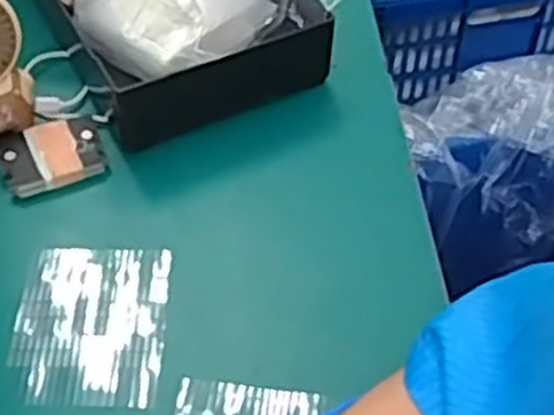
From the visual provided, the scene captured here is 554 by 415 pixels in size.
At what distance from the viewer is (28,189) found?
57.0 centimetres

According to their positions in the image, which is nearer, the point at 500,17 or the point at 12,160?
the point at 12,160

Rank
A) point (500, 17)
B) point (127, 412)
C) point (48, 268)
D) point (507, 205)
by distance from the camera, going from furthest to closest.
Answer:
point (500, 17)
point (507, 205)
point (48, 268)
point (127, 412)

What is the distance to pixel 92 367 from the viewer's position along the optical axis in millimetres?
497

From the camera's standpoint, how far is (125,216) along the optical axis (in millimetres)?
566

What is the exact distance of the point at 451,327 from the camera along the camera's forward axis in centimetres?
41.2

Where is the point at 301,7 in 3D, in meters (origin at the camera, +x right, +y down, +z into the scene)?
(0.017, -0.140, 0.626)

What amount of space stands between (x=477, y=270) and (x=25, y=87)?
0.448 m

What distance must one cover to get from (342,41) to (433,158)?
149 mm

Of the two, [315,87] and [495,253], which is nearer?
[315,87]

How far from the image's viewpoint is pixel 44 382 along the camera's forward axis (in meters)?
0.488

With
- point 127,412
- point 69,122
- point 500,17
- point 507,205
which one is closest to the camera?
point 127,412

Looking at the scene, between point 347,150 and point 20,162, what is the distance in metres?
0.220

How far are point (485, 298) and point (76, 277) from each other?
0.245m

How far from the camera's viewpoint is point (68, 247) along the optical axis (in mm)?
553

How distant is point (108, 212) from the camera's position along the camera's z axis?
1.860 feet

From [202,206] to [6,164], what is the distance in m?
0.132

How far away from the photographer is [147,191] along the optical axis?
1.906 feet

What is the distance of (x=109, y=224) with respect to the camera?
561mm

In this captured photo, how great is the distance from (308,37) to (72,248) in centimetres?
21.1

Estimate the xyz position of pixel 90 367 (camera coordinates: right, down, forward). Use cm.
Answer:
(-10.4, 8.9, 49.7)

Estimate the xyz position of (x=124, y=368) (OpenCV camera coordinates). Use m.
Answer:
(-0.086, 0.091, 0.502)
